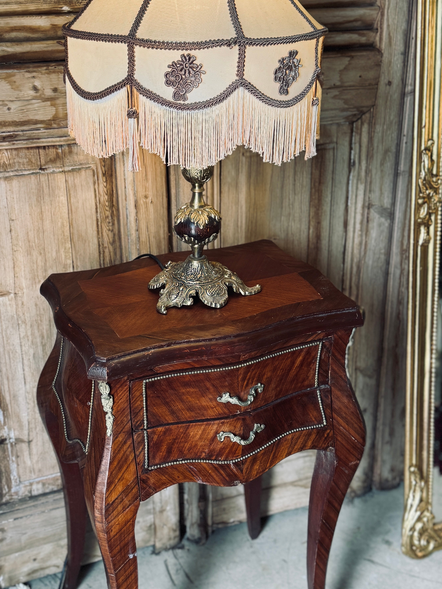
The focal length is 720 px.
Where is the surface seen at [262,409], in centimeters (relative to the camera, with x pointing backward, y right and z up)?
(-140, 8, -22)

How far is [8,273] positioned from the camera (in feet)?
5.45

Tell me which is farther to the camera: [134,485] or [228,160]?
[228,160]

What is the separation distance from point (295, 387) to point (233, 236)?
21.2 inches

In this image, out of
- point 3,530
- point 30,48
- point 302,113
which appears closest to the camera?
point 302,113

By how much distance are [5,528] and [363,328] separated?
3.62ft

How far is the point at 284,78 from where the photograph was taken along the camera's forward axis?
121 centimetres

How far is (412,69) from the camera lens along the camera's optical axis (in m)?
1.88

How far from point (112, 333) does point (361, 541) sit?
1.17 metres

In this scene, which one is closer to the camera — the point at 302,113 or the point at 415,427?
the point at 302,113

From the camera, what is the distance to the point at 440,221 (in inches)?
75.2

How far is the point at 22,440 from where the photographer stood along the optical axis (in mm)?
1800

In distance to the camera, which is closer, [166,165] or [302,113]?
[302,113]

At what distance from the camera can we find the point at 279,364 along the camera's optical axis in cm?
141

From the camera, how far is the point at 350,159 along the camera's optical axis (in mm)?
1913

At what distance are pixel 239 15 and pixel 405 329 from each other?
1229 millimetres

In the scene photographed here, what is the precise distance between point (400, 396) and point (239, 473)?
0.93 metres

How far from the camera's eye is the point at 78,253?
5.64 ft

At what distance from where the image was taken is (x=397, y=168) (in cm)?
196

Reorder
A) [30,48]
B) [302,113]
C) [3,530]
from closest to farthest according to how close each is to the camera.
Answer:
[302,113]
[30,48]
[3,530]

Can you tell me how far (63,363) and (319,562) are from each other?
746 millimetres

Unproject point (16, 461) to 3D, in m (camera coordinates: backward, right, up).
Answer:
(-1.81, -0.52, -0.42)

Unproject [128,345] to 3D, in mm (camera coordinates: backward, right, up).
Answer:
(-1251, -162, -88)
